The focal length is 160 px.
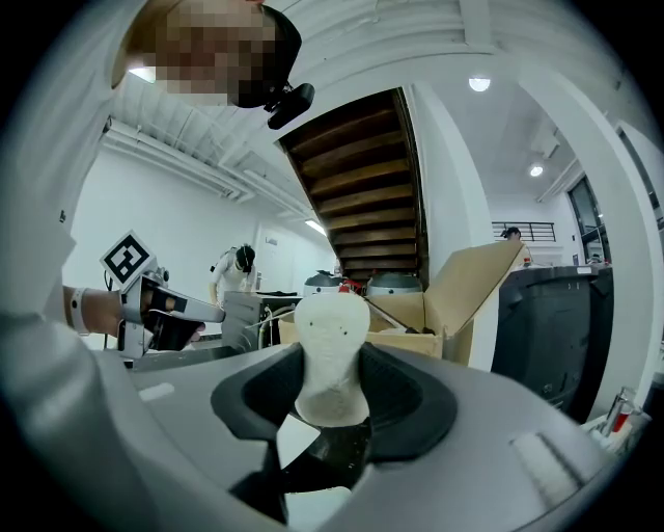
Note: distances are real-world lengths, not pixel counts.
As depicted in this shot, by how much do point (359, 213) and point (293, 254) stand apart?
1.992 m

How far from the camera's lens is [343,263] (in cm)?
267.8

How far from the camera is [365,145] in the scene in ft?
4.207

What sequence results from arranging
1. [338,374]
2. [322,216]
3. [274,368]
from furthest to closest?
1. [322,216]
2. [338,374]
3. [274,368]

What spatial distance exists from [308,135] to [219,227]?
5.979 ft

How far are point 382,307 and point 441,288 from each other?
37.5cm

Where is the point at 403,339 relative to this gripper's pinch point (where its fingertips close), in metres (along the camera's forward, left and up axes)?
(0.211, -0.167, -0.110)

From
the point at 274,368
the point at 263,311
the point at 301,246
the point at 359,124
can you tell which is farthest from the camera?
the point at 301,246

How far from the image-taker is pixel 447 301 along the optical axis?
0.401 metres

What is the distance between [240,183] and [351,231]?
5.750 ft

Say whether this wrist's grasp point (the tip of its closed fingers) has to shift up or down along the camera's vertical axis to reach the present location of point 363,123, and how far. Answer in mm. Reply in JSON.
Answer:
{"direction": "up", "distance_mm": 1348}

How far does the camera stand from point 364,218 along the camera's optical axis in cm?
192.7

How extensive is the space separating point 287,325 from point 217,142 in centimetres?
232.7

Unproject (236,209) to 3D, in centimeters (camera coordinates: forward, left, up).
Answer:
(230.0, 159.9, 95.5)

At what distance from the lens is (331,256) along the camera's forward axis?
478.0 centimetres

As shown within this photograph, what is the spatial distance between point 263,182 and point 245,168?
351mm

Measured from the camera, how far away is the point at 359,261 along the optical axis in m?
2.546

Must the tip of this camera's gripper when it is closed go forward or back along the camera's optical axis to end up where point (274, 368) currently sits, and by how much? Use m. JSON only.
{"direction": "back", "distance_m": 0.034}

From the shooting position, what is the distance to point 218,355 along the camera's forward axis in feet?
2.001

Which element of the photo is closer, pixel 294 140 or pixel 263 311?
pixel 263 311

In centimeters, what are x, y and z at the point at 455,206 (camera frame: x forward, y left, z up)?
(60.8, -59.1, 28.8)

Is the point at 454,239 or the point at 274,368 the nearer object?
the point at 274,368

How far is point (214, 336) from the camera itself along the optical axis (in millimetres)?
2005

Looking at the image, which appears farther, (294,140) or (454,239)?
(294,140)

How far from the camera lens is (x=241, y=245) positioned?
241.8 cm

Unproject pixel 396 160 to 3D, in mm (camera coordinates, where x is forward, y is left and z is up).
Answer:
(1342, -654, 1069)

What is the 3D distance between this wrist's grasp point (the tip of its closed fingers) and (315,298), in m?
0.031
